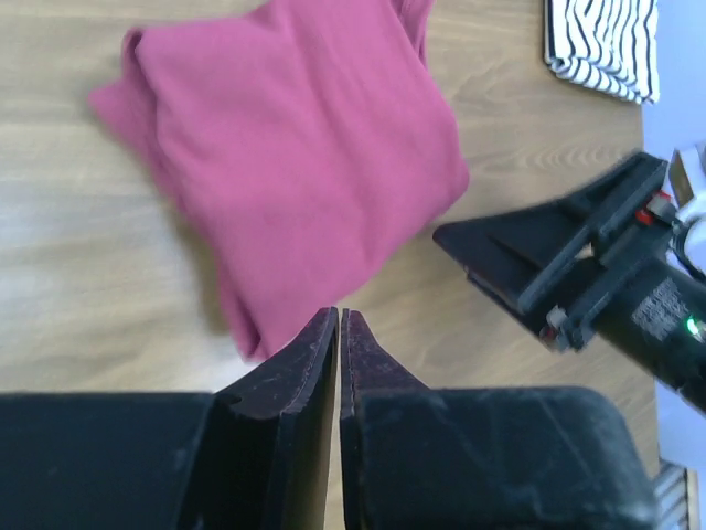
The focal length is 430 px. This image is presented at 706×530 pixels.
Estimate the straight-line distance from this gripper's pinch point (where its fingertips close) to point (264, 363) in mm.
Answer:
57

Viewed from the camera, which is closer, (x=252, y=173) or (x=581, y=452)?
(x=581, y=452)

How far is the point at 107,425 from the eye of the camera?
0.032 m

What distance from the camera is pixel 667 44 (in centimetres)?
49.6

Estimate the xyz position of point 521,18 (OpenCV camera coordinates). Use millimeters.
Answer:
(148, -226, 382)

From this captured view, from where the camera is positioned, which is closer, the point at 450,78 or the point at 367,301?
the point at 367,301

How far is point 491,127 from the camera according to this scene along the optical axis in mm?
366

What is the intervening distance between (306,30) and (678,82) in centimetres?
47.5

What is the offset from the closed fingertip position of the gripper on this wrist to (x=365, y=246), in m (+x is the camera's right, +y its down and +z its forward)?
(0.012, -0.032, 0.124)

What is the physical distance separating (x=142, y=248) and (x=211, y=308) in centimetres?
4.9

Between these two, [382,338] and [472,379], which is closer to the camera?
[382,338]

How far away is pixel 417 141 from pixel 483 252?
0.284 ft

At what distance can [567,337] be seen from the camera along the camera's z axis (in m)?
0.252

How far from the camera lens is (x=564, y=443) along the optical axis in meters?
0.031

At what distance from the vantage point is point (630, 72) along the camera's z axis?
43.5 cm

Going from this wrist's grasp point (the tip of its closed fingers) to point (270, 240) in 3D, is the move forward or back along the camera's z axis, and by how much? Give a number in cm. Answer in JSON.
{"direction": "forward", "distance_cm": 8.9}

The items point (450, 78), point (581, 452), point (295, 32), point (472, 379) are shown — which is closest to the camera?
point (581, 452)

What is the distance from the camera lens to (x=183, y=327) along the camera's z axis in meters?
0.240

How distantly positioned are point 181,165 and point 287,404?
0.590 feet

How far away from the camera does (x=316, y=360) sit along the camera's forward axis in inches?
3.76

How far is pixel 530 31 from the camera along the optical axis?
0.389 metres

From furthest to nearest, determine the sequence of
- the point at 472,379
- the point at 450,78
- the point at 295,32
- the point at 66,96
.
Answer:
the point at 472,379 > the point at 450,78 > the point at 295,32 > the point at 66,96

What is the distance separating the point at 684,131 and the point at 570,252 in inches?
16.04

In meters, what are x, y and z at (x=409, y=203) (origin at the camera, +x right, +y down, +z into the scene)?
(0.035, -0.044, 0.282)

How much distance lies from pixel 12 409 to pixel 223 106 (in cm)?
22.0

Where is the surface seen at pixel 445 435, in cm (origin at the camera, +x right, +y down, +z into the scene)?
(0.7, 1.2, 3.2)

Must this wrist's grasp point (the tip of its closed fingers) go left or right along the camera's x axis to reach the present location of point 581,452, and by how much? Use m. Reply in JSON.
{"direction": "right", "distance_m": 0.022}
